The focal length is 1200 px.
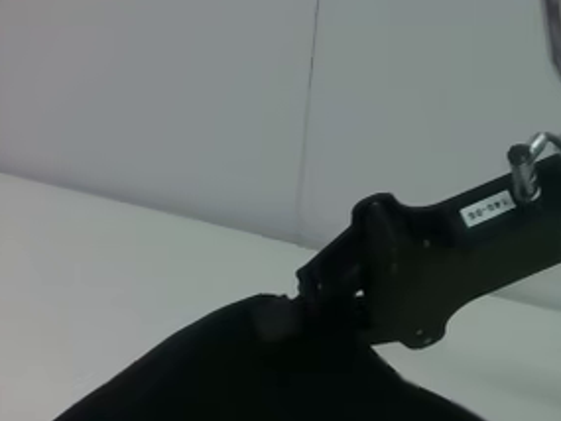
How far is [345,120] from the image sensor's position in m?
1.028

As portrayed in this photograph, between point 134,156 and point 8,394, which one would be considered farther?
point 134,156

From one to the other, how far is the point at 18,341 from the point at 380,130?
15.82 inches

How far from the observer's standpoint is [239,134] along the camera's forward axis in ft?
3.566

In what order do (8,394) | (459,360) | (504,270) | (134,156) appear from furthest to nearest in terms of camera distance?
(134,156), (459,360), (8,394), (504,270)

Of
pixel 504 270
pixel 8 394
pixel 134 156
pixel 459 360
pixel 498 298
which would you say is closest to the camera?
pixel 504 270

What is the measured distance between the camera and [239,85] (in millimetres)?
1081

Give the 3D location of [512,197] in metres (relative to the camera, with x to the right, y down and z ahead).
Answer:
(0.101, -0.006, 0.518)

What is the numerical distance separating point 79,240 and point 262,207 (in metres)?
0.177

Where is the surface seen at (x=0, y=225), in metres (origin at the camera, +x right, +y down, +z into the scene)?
(-0.228, 0.013, 1.010)

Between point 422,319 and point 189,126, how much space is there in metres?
0.607

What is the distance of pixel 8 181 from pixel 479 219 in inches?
29.79

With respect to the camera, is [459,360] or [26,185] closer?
[459,360]

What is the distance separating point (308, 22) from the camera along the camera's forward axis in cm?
103.6

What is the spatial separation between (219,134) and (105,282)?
26.6 centimetres

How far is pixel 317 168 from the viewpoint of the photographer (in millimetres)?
1047

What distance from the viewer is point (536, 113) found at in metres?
0.936

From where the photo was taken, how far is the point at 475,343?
0.826 meters

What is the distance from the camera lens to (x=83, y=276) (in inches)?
34.82

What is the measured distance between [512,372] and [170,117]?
0.478m

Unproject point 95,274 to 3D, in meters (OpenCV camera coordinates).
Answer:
(-0.134, 0.047, 0.888)

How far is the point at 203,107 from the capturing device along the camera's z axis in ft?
3.622

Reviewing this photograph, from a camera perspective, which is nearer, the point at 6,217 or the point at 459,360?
the point at 459,360
